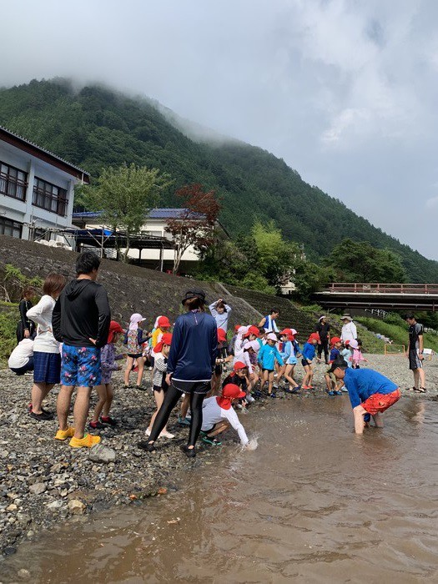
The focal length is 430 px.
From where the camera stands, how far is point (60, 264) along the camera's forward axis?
16594 millimetres

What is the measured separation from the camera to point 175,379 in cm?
489

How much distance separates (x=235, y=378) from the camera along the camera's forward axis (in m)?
7.57

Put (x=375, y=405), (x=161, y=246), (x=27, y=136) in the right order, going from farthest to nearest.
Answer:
(x=27, y=136), (x=161, y=246), (x=375, y=405)

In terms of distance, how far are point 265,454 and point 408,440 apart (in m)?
2.42

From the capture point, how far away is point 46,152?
2498cm

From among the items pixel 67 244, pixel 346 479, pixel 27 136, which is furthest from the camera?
pixel 27 136

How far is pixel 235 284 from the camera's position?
103ft

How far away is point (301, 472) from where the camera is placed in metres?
4.66

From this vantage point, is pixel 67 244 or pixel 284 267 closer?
pixel 67 244

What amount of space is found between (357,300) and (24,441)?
123ft

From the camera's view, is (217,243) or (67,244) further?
(217,243)

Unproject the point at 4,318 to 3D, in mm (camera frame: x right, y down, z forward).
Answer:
(-5356, 656, 10781)

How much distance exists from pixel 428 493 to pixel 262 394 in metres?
5.64

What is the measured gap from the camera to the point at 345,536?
3.19 metres

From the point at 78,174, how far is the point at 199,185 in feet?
27.2

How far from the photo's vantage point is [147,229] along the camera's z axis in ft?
123

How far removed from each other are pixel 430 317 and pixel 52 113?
2789 inches

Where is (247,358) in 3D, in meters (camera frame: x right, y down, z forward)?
(0.56, 1.32, 8.58)

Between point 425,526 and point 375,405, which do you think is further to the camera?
point 375,405

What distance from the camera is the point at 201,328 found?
4.93 m

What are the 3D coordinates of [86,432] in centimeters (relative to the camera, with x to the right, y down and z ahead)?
(-155, 165, 506)

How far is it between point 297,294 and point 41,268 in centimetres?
2588
